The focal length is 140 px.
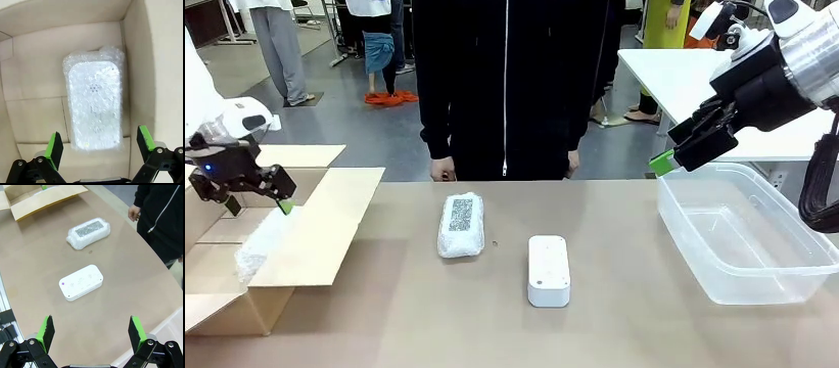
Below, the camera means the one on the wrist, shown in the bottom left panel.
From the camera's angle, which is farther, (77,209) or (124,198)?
(124,198)

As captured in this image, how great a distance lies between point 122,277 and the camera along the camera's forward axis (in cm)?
49.4

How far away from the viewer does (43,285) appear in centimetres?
46.9

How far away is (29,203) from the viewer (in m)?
0.49

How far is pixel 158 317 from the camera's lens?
0.44 metres

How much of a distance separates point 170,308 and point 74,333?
0.36 meters

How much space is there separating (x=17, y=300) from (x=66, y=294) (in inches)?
7.48

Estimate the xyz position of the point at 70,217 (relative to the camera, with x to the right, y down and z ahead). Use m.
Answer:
(-0.096, -0.275, 0.602)

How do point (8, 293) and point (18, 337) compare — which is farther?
point (18, 337)

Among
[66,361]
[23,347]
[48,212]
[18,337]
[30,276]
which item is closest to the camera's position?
[23,347]

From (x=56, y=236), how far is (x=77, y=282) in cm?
25.2

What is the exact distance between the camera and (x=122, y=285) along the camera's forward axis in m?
0.48

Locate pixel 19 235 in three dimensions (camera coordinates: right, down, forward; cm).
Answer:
(-32.7, -18.8, 55.4)

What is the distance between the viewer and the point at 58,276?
1.591 feet

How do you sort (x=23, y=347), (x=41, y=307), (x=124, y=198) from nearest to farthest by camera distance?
(x=23, y=347) < (x=41, y=307) < (x=124, y=198)

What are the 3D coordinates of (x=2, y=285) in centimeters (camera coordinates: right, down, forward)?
(-46.1, 4.2, 61.2)

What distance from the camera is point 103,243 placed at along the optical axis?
549 millimetres

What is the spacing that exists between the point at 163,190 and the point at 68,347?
0.70 meters

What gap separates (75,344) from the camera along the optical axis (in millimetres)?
397

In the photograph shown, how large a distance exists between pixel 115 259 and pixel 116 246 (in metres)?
0.06

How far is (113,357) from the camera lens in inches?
15.13

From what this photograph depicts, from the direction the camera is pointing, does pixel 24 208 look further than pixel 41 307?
Yes

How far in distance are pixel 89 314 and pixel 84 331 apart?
0.06 metres
